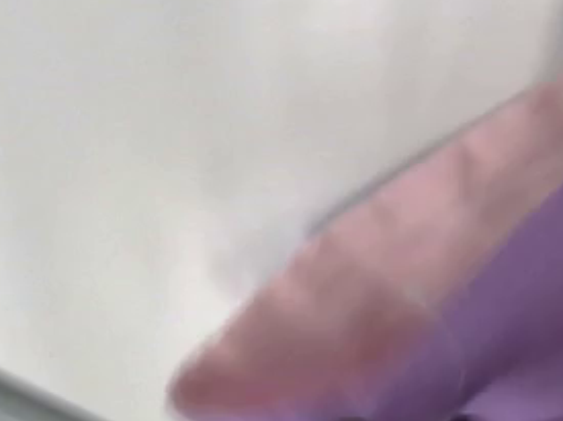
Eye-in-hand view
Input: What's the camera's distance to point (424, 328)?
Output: ~152 millimetres
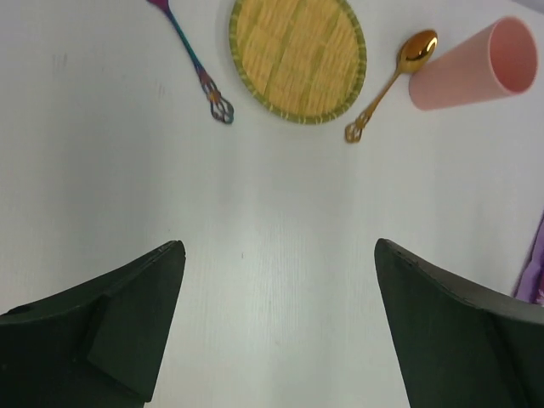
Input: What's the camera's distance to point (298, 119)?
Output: ~388 millimetres
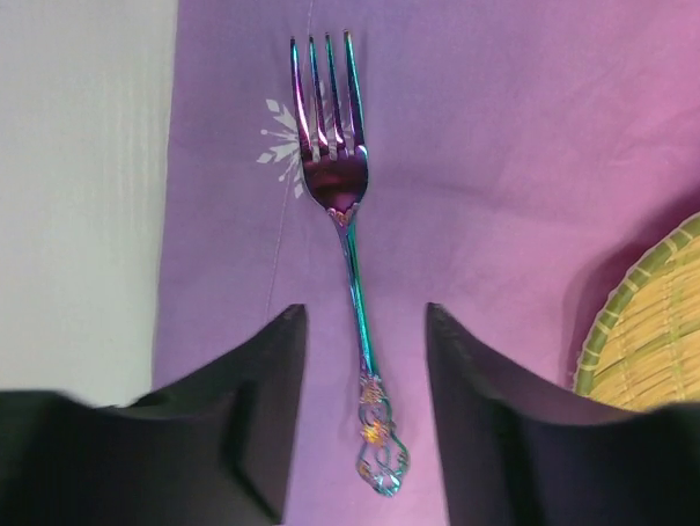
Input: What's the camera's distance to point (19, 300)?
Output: ~193 millimetres
